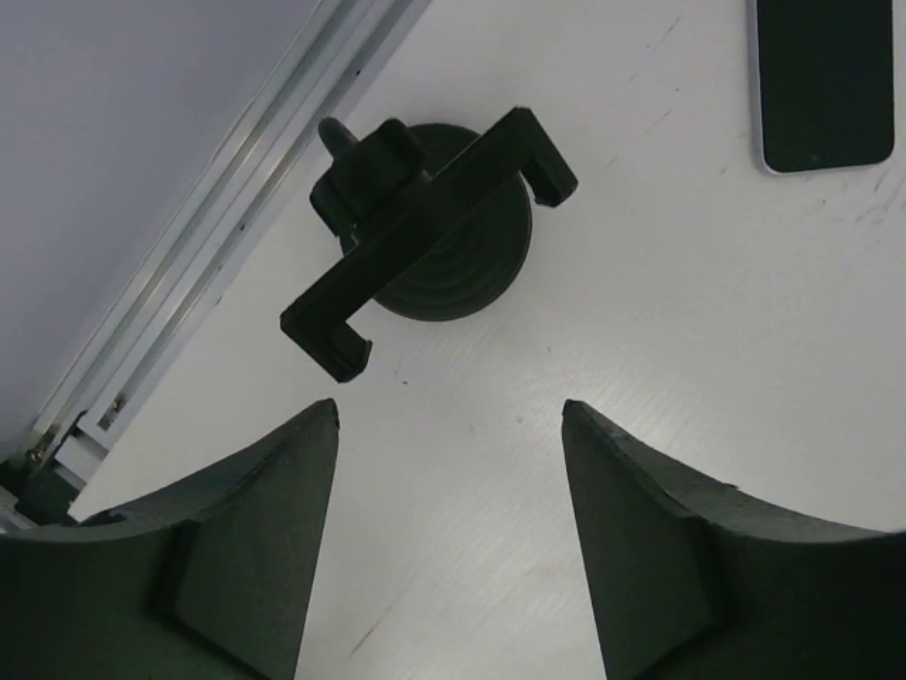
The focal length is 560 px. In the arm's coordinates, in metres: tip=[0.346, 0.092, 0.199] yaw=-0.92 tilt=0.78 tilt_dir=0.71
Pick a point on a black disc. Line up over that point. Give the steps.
Black disc: pixel (473, 265)
Where the gripper would land: (472, 344)
Error right in the image ≈ 0.001 m
Error up in the image ≈ 0.046 m
Image right, in the arm's axes = (cos(yaw), sin(yaw)) = (cos(-0.92), sin(-0.92)) = (0.606, -0.796)
Image up, in the arm's axes = (-sin(yaw), cos(yaw)) = (0.796, 0.606)
Move = error right · image right + error up · image up = 0.001 · (0.606, -0.796) + 0.046 · (0.796, 0.606) = (0.037, 0.027) m
Target = tip + move = (0.346, 0.092) + (0.037, 0.027) = (0.383, 0.119) m
Distance to move = √(0.037² + 0.027²) = 0.046 m
Lined up before the move (within 0.02 m)? 0.046 ≥ 0.02, so no
